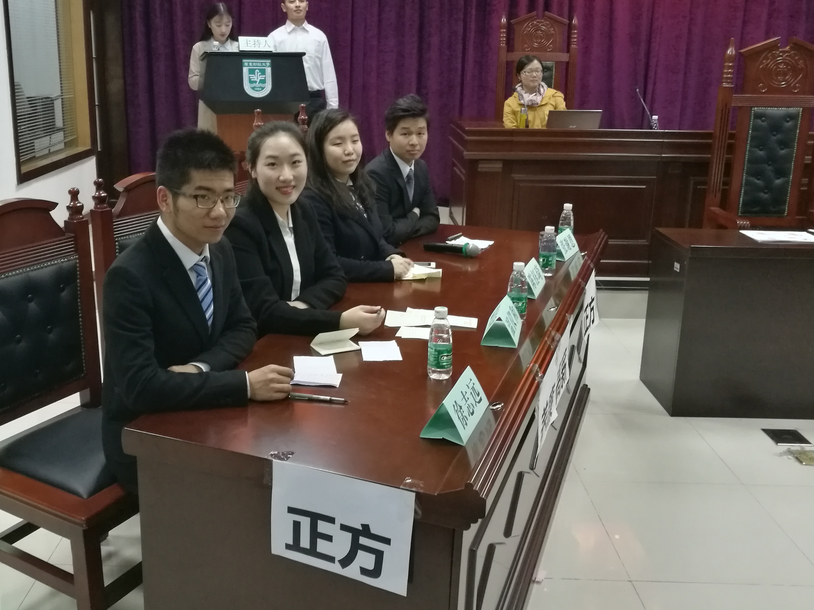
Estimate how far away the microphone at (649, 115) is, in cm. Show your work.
Edges: (637, 87), (652, 129)
Real size parallel to the image plane ≈ 28.0 cm
Size in the image = √((652 − 637)² + (129 − 87)²) = 45 px
Focal length ≈ 820 px
Distance = focal length × real size / size in the image = 820 × 28.0 / 45 = 510.2 cm
